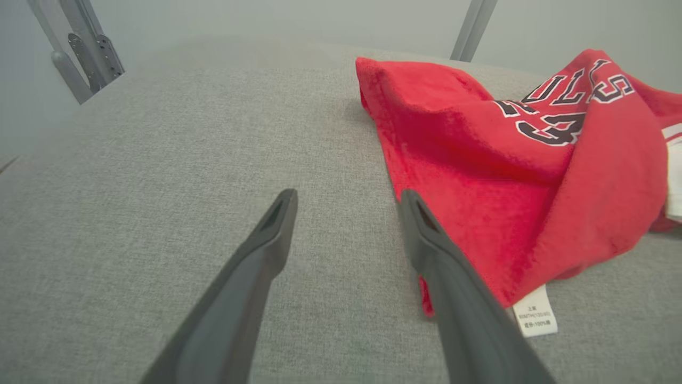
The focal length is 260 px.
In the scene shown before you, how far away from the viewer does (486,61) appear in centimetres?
73.3

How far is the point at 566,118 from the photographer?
0.227m

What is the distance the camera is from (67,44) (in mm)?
565

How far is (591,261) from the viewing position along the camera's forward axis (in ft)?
0.502

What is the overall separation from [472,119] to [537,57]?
31.19 inches

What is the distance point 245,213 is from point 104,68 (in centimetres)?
81.3

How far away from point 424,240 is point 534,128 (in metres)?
0.199

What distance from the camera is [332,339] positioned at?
13.8 centimetres

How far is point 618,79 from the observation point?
215 mm

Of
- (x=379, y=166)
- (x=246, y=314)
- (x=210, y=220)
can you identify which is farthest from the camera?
(x=379, y=166)

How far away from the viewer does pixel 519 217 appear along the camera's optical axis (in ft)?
0.594

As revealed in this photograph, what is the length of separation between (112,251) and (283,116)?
0.525 feet

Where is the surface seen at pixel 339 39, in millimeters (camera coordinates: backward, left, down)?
(-664, 5, -374)

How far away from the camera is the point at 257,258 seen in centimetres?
7.5

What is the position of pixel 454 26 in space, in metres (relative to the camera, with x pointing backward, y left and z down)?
(-0.660, -0.291, -0.409)

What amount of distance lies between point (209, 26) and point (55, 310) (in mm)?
690

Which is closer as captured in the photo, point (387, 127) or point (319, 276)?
point (319, 276)

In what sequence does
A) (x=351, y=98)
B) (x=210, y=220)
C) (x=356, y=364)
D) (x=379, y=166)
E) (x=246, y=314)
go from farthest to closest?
(x=351, y=98) → (x=379, y=166) → (x=210, y=220) → (x=356, y=364) → (x=246, y=314)

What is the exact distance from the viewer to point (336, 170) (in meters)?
0.201

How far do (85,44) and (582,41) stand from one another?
1309 mm

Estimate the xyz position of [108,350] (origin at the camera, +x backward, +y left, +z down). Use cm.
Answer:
(-12.1, 11.3, 8.0)

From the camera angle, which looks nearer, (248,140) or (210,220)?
(210,220)
